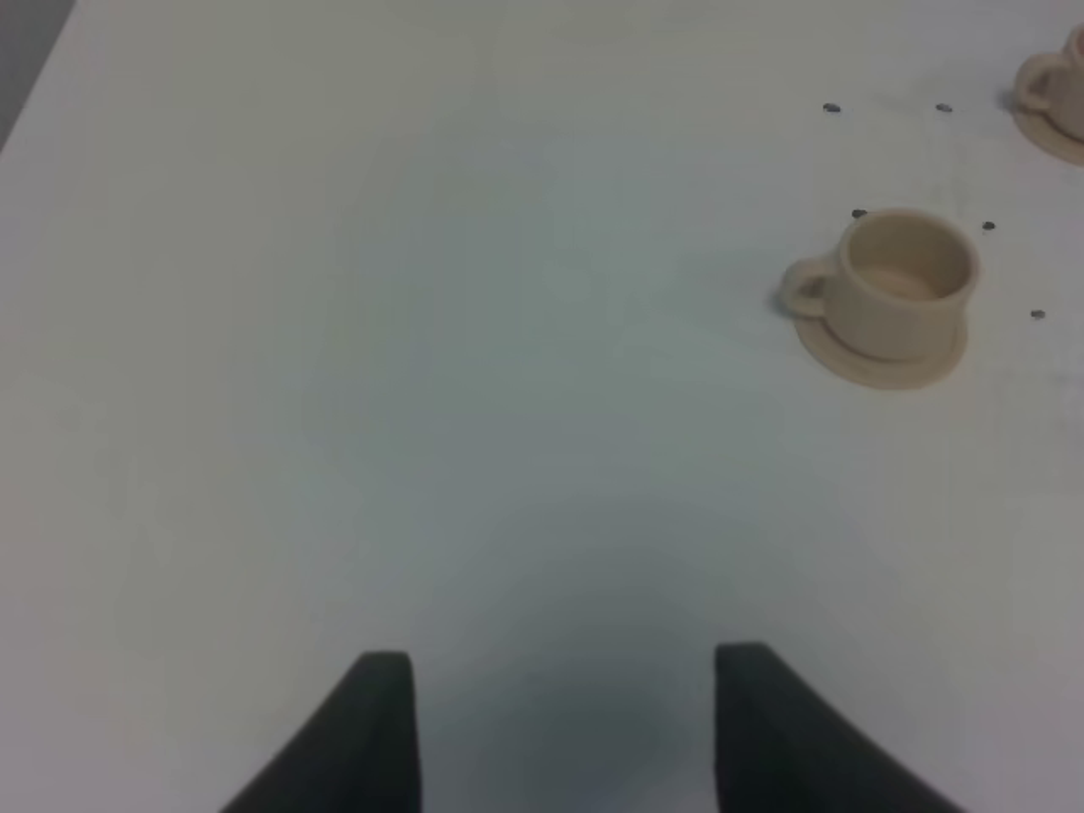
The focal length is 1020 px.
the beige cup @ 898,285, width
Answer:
5.3 cm
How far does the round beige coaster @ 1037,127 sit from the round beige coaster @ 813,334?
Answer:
17.1 cm
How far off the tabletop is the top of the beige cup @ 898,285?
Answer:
4.1 cm
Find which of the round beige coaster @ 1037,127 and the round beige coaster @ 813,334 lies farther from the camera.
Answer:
the round beige coaster @ 1037,127
